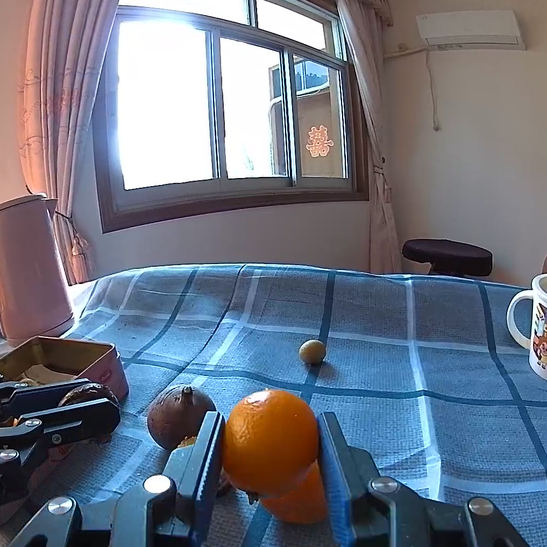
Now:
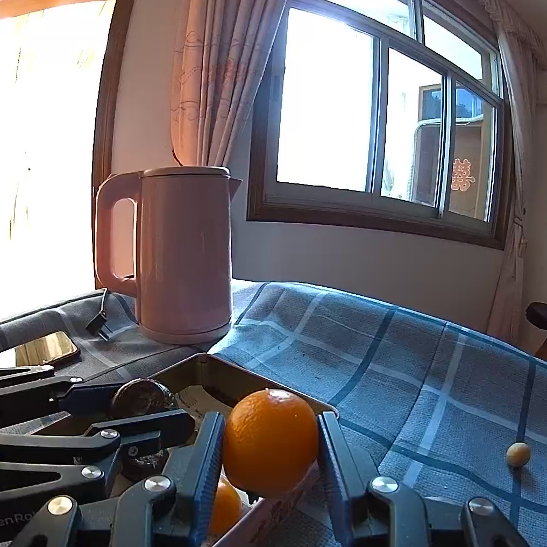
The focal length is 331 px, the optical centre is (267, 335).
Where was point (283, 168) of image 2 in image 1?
[130, 176]
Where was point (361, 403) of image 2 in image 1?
[165, 346]
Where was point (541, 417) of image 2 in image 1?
[347, 318]
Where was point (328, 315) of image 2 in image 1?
[144, 288]
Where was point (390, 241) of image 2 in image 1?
[246, 218]
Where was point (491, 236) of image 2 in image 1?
[353, 190]
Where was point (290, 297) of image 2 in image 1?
[116, 283]
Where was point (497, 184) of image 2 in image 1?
[351, 141]
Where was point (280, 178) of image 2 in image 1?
[128, 186]
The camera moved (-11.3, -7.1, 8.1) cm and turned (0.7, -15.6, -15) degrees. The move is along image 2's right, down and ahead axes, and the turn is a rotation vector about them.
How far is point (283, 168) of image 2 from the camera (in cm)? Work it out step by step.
Match in image 1: (130, 176)
Lens distortion: too large to triangulate
Depth: about 120.4 cm
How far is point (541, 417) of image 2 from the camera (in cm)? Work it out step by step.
Match in image 1: (347, 318)
Lens distortion: too large to triangulate
Depth: about 27.3 cm
